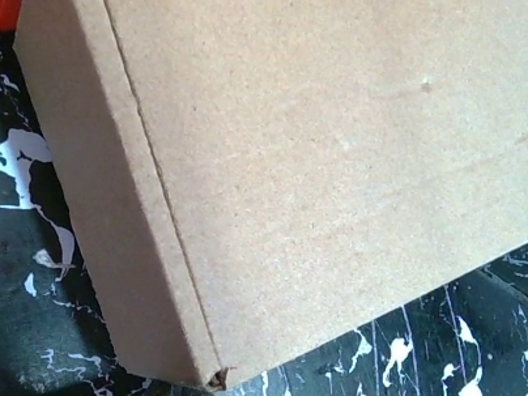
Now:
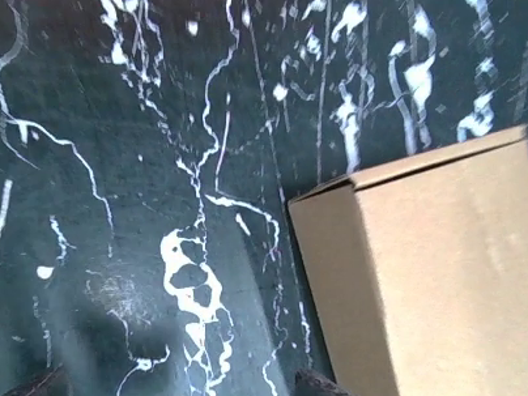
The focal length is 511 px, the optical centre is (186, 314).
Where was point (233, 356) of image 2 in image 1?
out of view
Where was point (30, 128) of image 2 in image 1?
out of view
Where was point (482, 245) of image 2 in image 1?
out of view
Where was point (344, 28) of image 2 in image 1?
[393, 367]
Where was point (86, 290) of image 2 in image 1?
out of view
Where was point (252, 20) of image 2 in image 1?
out of view
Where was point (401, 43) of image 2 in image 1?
[451, 362]
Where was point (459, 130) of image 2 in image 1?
out of view
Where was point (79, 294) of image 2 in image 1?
out of view
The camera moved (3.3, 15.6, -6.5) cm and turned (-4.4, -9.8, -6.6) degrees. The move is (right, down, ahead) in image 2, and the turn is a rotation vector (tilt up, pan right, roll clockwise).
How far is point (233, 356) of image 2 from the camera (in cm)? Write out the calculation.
Same point in image 1: out of view, so can't triangulate
Depth ≈ 23.6 cm
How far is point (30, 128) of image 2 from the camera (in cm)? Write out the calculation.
Same point in image 1: out of view, so can't triangulate
Depth ≈ 20.6 cm
